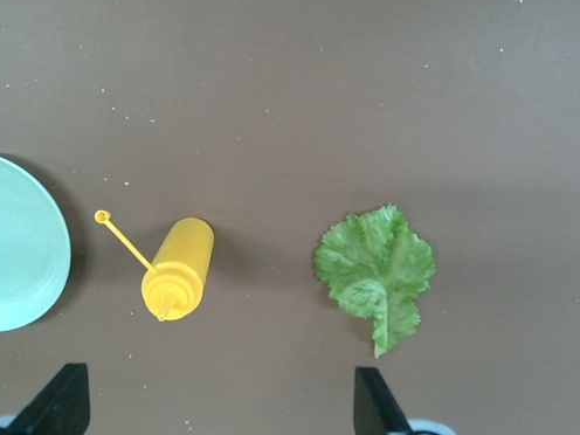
> From the viewpoint of someone facing the lens, which side is the yellow squeeze bottle at pixel [179, 269] on when compared to the green lettuce leaf at pixel [378, 269], right or left?
right
> Should a centred tool travel away from or towards the right side of the frame to grab the yellow squeeze bottle at pixel [179, 269]?
away from
> If the gripper's shell got scuffed by the green lettuce leaf at pixel [378, 269], which side, right or left in the camera's view, would the scuff least likely be on?
left
